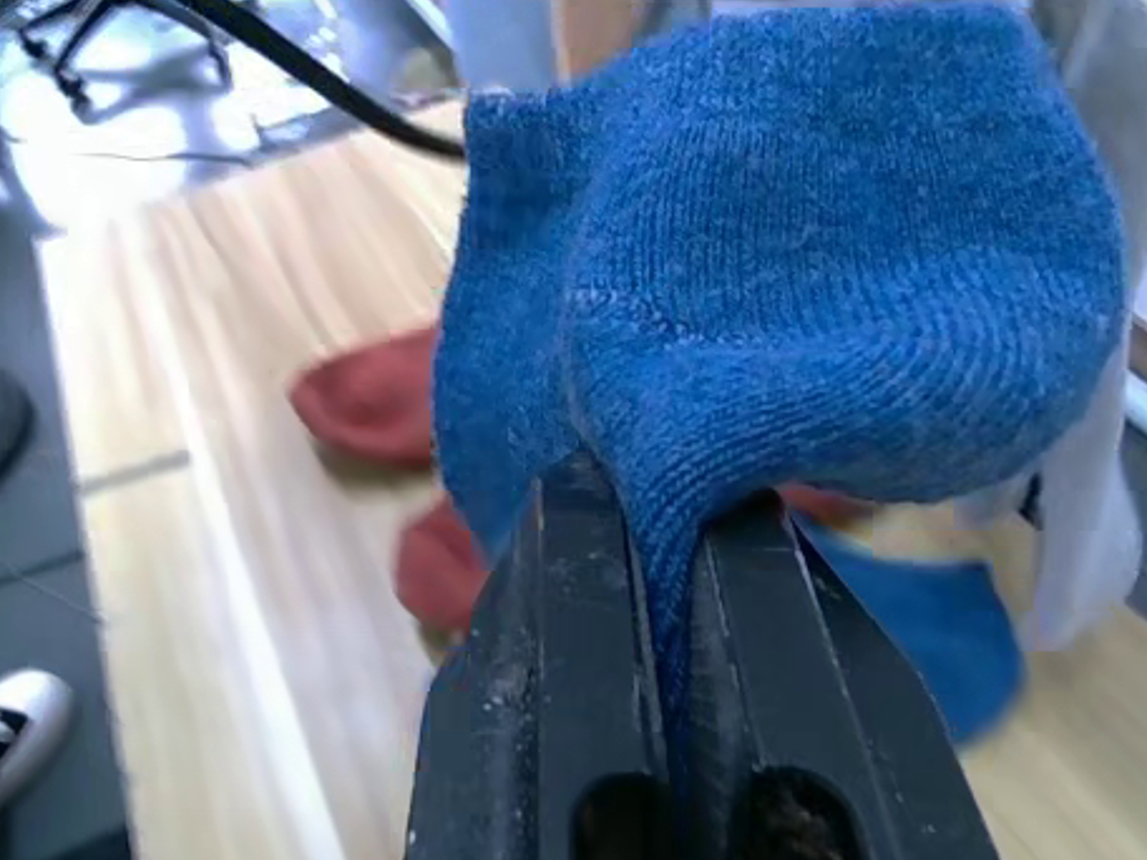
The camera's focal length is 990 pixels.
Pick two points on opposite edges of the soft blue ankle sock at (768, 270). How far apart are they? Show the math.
Actual span ≈ 9.0 cm
Endpoints: (445, 488), (1055, 78)
Span in pixels = sqrt((1055 - 445)^2 + (488 - 78)^2) = 735 px
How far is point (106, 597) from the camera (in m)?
0.352
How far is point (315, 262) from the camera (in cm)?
50.5
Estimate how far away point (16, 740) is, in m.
0.991
